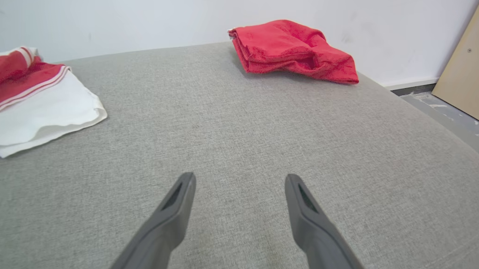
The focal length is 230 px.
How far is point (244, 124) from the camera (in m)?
0.229
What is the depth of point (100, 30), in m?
0.519
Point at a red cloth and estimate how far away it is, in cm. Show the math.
Position in the image: (279, 44)
Opposite edges: (232, 42), (350, 56)
Size in pixels = sqrt((350 - 232)^2 + (56 - 42)^2) = 119 px
Actual size: about 15.8 cm
Distance = focal length * actual size / size in pixels = 230 * 15.8 / 119 = 30.5 cm
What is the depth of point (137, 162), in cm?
19.5
